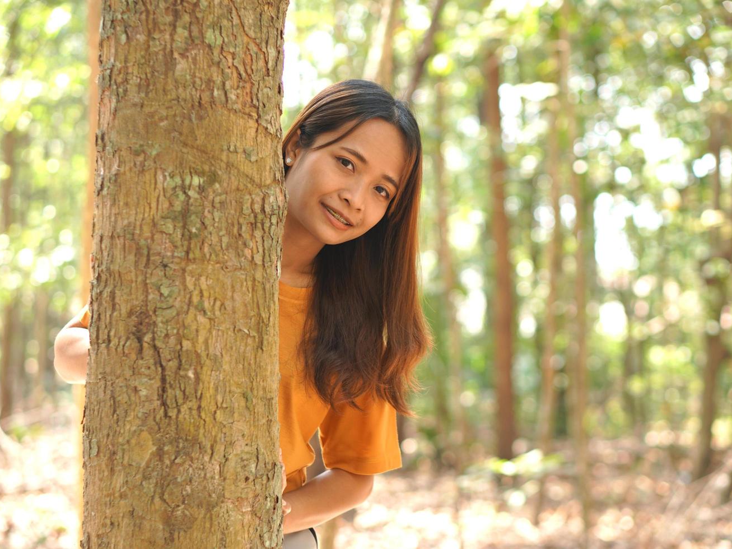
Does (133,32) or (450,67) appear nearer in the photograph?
(133,32)

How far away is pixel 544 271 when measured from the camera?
11796 mm

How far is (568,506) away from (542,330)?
4.13 meters

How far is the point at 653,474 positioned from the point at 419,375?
327 cm

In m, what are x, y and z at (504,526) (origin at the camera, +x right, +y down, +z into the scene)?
(1.46, 2.66, 7.73)

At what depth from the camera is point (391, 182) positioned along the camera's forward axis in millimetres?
1774

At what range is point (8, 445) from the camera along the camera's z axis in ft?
26.1

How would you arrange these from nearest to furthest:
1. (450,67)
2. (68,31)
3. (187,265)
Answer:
(187,265)
(450,67)
(68,31)

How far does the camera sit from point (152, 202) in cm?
104

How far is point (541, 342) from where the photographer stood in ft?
39.3

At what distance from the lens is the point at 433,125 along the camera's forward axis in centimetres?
887

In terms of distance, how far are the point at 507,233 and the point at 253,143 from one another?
29.1 ft

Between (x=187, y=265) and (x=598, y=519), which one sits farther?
(x=598, y=519)

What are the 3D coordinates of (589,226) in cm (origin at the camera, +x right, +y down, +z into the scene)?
(323, -70, 1062)

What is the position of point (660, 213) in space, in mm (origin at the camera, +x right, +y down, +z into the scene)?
(3374, -698, 8430)

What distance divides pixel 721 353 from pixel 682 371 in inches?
97.7

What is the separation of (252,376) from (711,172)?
26.9 feet

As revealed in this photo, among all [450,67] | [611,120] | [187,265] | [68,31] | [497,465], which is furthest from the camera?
[68,31]

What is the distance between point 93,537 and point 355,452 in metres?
0.87

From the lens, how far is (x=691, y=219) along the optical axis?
814 centimetres

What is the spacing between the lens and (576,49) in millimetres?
9206

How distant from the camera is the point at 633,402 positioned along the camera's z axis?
457 inches

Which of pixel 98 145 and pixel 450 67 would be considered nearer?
pixel 98 145
